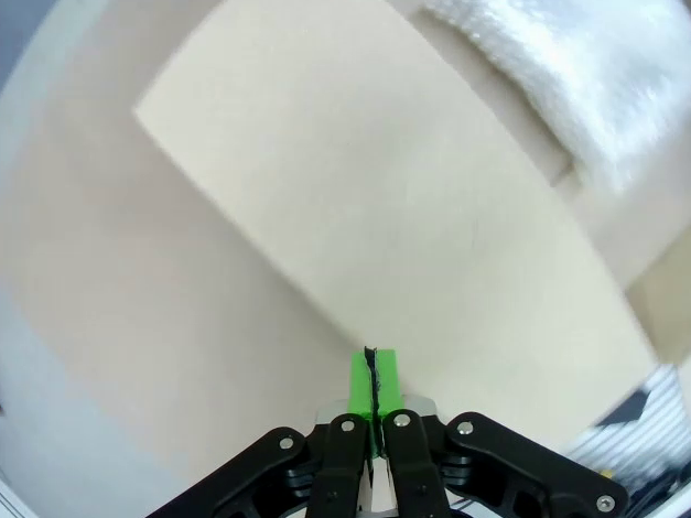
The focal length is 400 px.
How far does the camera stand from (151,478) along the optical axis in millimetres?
414

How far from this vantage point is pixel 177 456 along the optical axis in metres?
0.393

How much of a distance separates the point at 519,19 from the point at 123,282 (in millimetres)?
384

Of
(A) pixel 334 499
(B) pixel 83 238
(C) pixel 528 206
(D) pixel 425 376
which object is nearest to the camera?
(A) pixel 334 499

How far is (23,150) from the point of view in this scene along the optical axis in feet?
0.996

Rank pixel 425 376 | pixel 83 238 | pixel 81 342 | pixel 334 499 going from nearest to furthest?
pixel 334 499 < pixel 425 376 < pixel 83 238 < pixel 81 342

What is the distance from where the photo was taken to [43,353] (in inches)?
14.81

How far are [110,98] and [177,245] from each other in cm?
14.4

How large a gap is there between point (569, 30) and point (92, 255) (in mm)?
432

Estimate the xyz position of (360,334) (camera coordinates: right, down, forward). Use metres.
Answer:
(0.008, 0.039, 0.202)

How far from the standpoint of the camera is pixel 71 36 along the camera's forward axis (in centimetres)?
26.6

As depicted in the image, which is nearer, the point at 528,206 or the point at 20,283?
the point at 528,206

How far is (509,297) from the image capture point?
195 mm

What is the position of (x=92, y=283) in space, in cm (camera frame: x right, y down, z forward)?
(-25.0, 2.4, 33.9)

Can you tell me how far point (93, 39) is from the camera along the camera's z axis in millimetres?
266

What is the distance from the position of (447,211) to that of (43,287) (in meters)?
0.416

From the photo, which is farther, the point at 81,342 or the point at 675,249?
the point at 81,342

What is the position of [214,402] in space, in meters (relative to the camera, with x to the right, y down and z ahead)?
(-0.129, 0.141, 0.362)

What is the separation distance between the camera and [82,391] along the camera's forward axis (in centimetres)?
38.4

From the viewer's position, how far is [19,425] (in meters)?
0.433

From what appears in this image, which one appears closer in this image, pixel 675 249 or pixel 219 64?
pixel 219 64

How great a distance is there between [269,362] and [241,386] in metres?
0.042

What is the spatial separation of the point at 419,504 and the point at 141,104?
205mm
